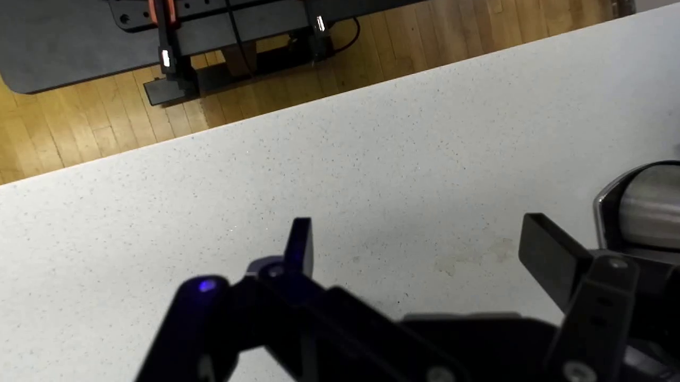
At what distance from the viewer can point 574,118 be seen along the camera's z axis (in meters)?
0.611

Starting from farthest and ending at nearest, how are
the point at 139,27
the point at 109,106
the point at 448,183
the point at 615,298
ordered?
the point at 109,106
the point at 448,183
the point at 139,27
the point at 615,298

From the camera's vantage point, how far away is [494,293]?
62.2 centimetres

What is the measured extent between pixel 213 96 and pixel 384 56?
0.593 m

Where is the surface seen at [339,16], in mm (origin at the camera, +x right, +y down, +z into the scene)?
(-4, -244, 542)

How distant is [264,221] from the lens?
527 millimetres

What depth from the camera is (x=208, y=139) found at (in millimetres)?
496

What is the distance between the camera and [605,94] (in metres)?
0.617

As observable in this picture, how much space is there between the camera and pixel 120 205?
1.588 feet

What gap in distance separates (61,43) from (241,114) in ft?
2.711

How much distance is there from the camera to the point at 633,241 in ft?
1.998

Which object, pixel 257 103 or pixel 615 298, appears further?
pixel 257 103

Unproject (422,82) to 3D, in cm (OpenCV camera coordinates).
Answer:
(11.4, -15.4, 55.1)

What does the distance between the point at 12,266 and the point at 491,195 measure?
64.5cm

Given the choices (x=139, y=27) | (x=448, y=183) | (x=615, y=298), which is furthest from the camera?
(x=448, y=183)

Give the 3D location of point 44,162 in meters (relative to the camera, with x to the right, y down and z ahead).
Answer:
(-0.946, -0.094, 1.239)

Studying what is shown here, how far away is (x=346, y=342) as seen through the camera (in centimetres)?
8.2

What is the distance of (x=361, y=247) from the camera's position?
564 mm

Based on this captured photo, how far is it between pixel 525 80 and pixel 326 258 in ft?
1.304

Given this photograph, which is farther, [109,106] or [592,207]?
[109,106]

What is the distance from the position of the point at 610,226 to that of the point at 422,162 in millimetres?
329

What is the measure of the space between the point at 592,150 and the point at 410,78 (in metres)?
0.328

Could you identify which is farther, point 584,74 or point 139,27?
point 584,74
